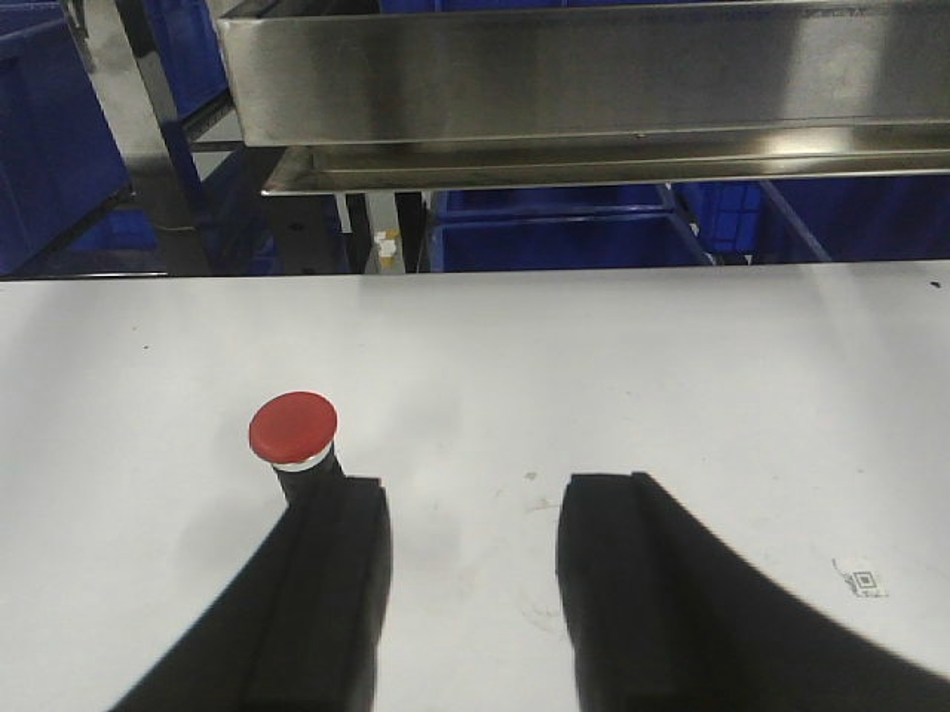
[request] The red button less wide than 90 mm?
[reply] Yes
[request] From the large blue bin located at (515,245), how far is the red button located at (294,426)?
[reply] 753 mm
